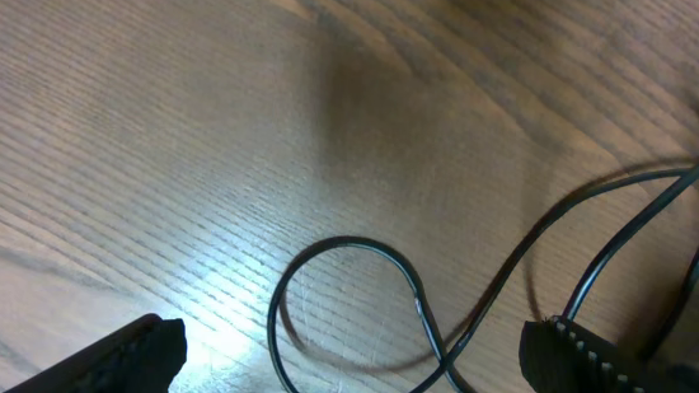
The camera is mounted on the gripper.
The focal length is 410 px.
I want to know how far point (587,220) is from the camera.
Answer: 23.9 cm
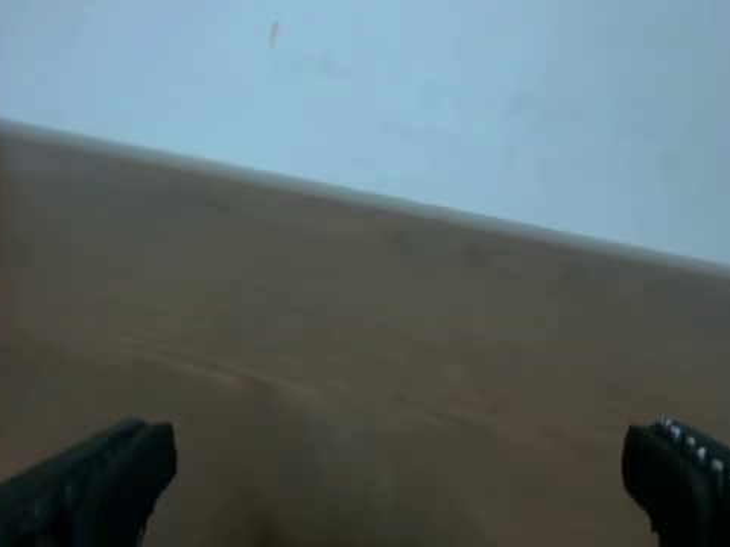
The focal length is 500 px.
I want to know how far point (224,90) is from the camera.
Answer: 58.1 cm
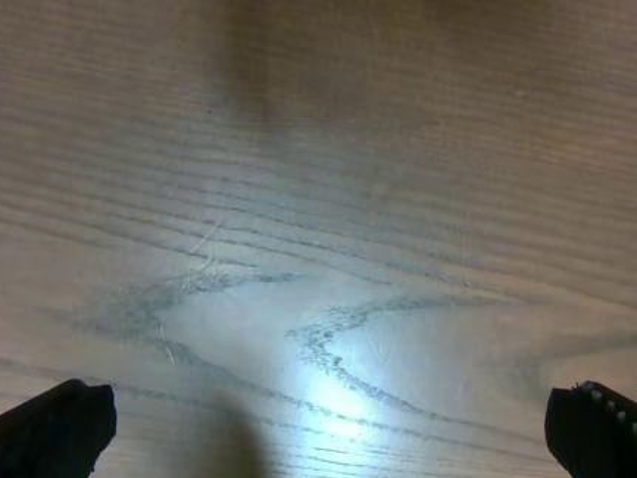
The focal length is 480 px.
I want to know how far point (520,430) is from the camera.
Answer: 25.7 cm
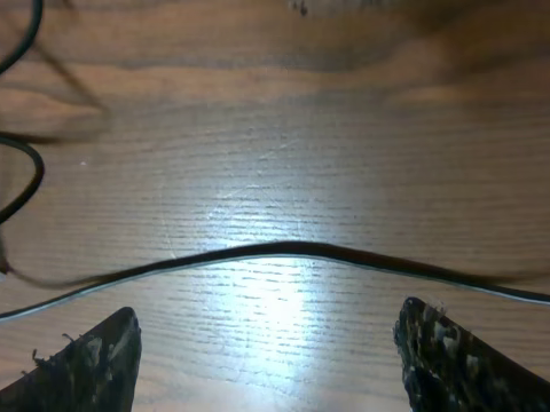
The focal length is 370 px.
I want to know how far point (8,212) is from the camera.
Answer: 21.9 cm
